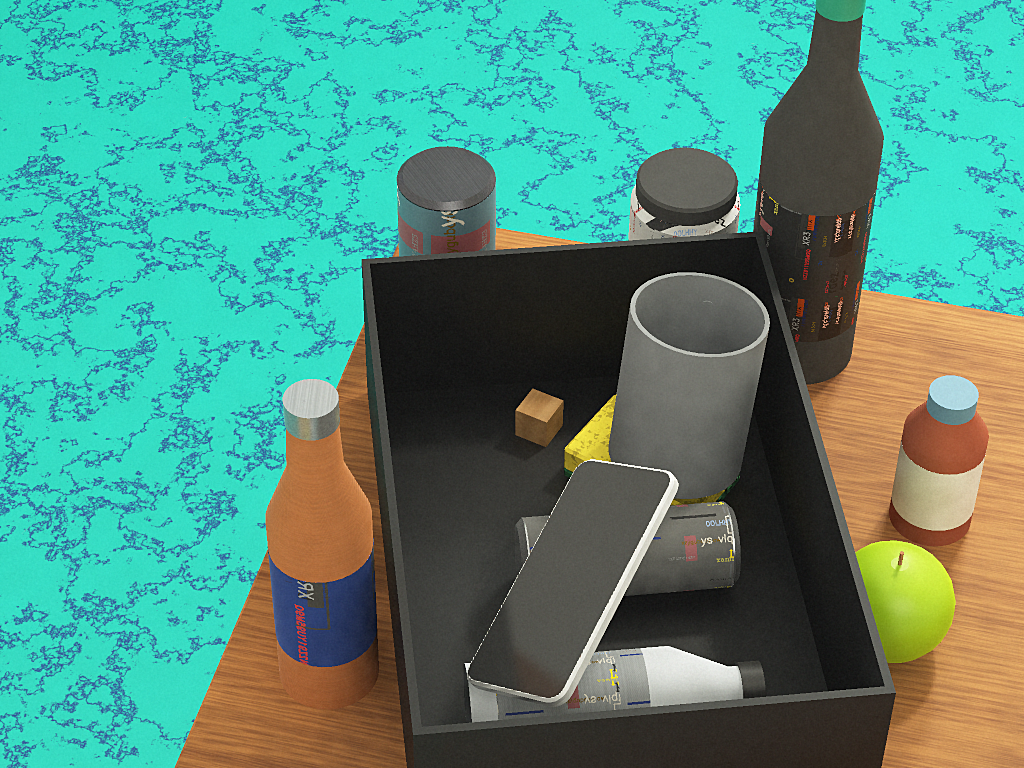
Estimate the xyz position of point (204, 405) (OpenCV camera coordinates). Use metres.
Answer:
(-0.361, 0.025, 2.814)

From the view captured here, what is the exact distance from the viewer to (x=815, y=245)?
153.9cm

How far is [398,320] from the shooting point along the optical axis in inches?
61.72

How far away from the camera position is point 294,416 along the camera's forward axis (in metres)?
1.28

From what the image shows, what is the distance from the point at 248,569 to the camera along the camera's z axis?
8.640 ft

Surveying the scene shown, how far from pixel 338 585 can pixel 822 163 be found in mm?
410

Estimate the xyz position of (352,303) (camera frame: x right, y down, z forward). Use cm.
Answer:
(-19.6, -9.9, 294.2)

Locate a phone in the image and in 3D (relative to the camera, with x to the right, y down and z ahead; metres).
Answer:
(572, 582), at (0.034, 0.113, 1.363)

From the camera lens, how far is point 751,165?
3140 mm

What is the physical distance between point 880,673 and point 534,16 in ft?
7.17

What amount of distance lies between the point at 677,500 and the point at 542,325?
159 mm

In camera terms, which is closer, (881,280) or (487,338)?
(487,338)

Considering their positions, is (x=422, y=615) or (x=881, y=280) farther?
(x=881, y=280)

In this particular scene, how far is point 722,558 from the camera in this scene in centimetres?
145.7

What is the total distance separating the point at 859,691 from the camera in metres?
1.29

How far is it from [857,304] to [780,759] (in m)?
0.40

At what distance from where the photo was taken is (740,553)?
146.2cm

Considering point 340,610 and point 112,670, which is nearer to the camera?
point 340,610
